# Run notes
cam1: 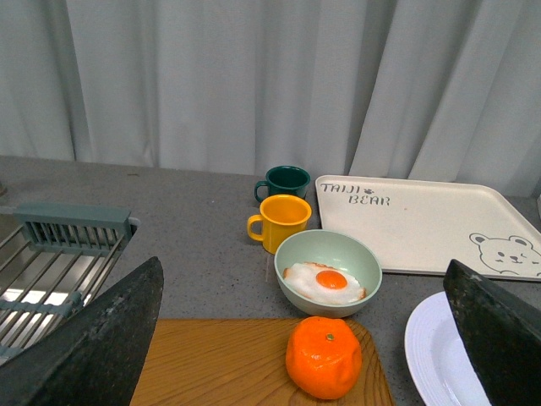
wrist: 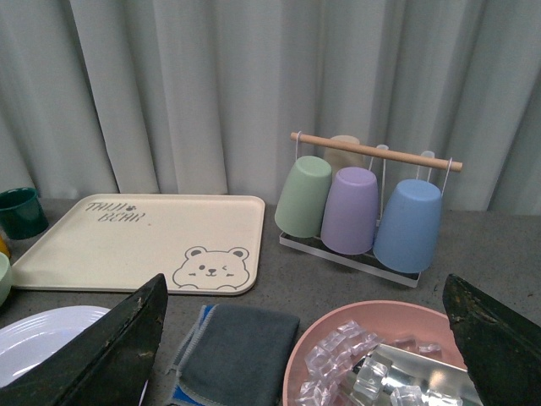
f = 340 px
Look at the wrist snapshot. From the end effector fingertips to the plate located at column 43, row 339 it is 423 millimetres.
